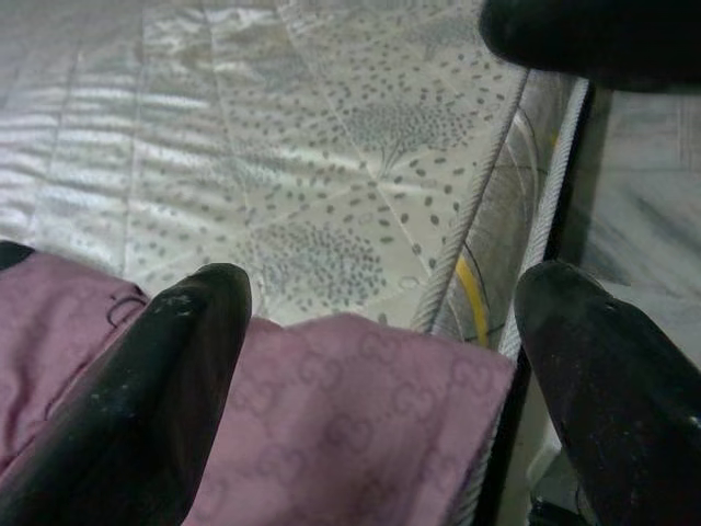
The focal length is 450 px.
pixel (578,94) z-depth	41.0 cm.
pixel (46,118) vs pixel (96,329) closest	Pixel (96,329).
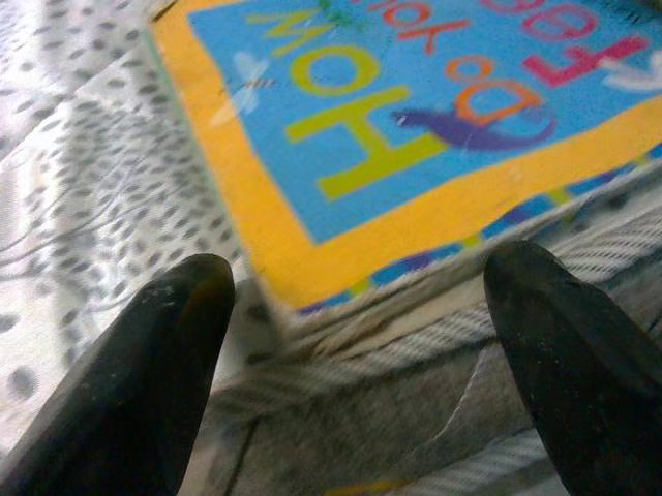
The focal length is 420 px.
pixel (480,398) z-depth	9.6 cm.
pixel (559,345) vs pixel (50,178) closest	Pixel (559,345).
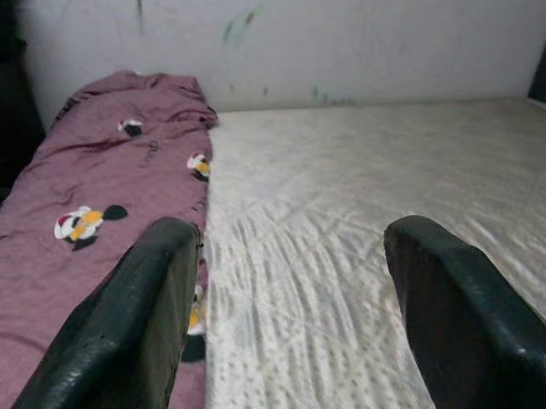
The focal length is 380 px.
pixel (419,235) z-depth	8.9 cm.
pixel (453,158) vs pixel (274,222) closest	Pixel (274,222).
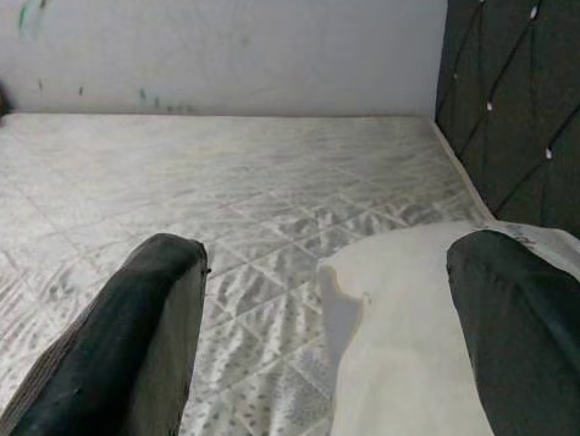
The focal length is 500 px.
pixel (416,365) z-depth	40.8 cm.
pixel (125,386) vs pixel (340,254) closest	Pixel (125,386).
